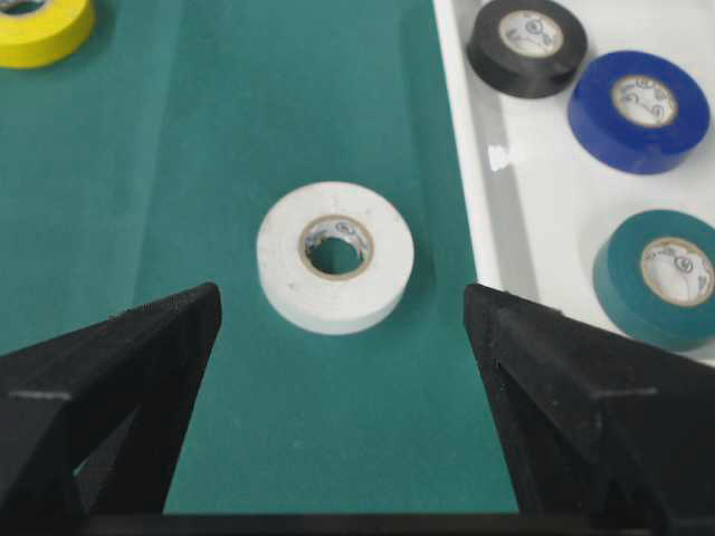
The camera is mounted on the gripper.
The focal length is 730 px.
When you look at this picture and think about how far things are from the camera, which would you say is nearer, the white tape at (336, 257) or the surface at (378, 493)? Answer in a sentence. In this photo, of the white tape at (336, 257) and the surface at (378, 493), the one closer to the camera is the surface at (378, 493).
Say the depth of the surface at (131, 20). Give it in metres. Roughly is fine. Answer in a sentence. The surface at (131, 20) is at a depth of 0.42 m.
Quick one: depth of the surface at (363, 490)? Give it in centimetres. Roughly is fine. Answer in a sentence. From the viewpoint of this photo, the surface at (363, 490) is 31 cm away.
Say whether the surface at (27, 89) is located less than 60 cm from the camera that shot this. yes
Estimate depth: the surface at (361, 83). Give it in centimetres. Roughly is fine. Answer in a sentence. The z-distance from the camera to the surface at (361, 83) is 41 cm.
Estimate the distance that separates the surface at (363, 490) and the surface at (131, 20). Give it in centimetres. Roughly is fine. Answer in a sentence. A straight line from the surface at (363, 490) to the surface at (131, 20) would be 29 cm long.
